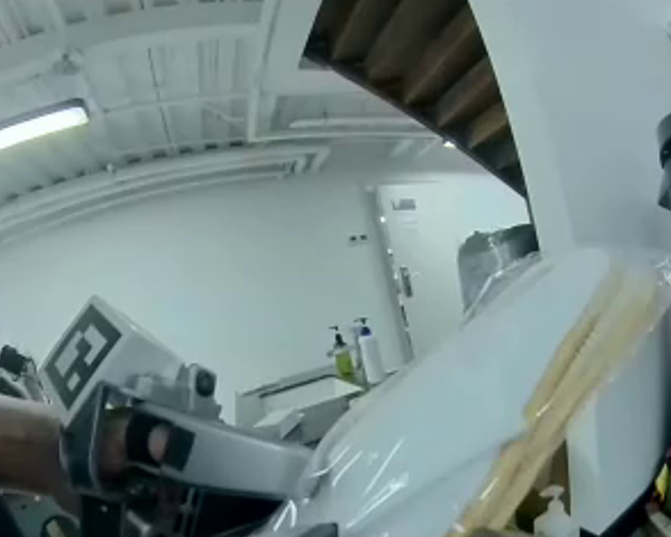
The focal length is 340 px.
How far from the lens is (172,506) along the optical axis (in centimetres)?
16.2

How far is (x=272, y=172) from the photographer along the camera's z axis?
11.019 ft

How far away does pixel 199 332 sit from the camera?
293.3 centimetres

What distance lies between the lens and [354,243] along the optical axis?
11.410ft

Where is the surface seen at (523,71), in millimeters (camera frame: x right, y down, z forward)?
(373, -445, 662)

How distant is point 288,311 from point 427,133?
214.8 centimetres

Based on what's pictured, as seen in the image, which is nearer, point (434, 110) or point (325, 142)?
point (434, 110)

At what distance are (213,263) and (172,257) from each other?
1.187ft

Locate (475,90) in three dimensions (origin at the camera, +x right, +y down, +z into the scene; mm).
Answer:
(786, -1116, 1970)

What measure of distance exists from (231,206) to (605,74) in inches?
117.84

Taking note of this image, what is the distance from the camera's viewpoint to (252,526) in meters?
0.15

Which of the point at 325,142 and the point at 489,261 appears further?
the point at 325,142

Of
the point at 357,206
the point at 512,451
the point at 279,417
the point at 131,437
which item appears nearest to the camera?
the point at 512,451

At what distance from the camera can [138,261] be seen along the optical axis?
296.5 centimetres

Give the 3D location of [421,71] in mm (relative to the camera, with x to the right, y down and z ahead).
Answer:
(474, -1238, 2076)

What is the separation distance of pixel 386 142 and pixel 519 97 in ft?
10.68

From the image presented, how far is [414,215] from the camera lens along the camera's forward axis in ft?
12.11

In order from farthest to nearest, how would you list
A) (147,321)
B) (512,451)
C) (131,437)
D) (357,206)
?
(357,206) → (147,321) → (131,437) → (512,451)

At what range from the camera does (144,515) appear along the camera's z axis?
0.15 m

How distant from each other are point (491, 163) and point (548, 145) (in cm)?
208.8

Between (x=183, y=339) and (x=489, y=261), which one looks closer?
(x=489, y=261)

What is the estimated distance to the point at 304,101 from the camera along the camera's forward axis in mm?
2769

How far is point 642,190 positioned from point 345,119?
8.237ft
